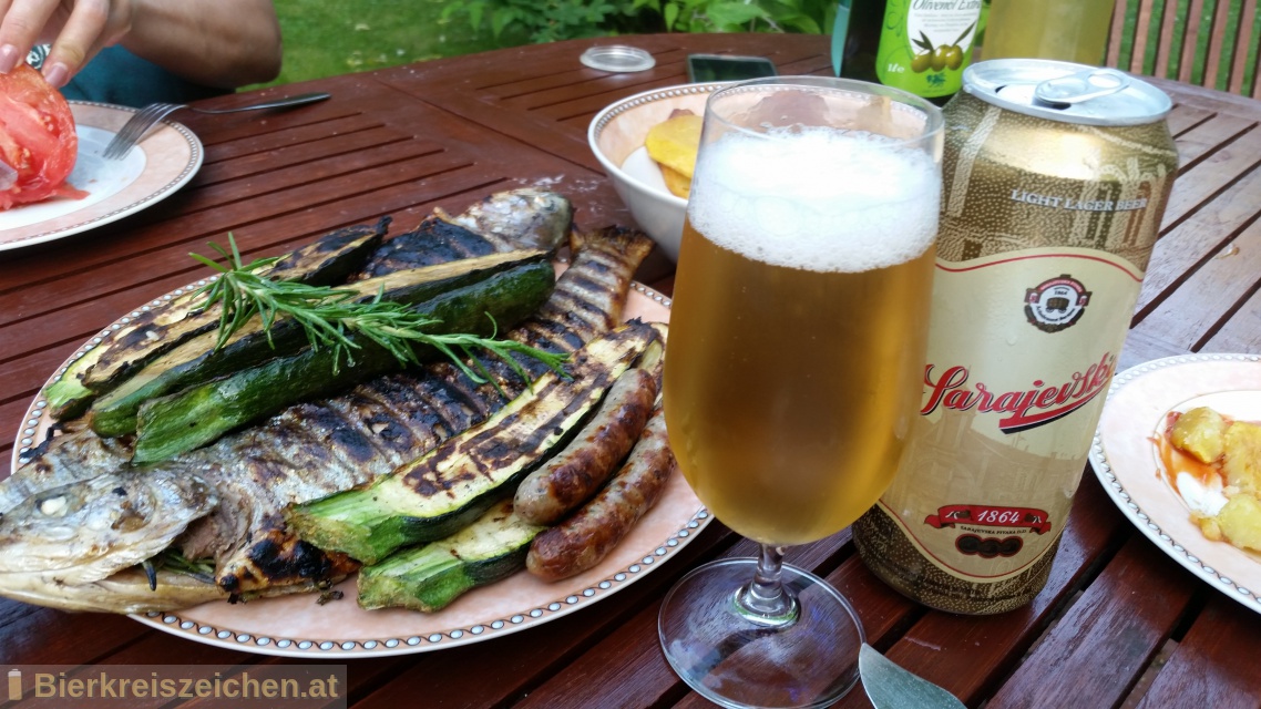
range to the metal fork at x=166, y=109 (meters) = 0.686
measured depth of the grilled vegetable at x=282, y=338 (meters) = 0.417
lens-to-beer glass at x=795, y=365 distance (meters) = 0.308
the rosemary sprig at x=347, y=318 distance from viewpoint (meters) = 0.412
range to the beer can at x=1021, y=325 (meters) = 0.316
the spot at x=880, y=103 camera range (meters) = 0.320
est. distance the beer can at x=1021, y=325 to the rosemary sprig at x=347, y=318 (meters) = 0.234
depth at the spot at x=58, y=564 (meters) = 0.338
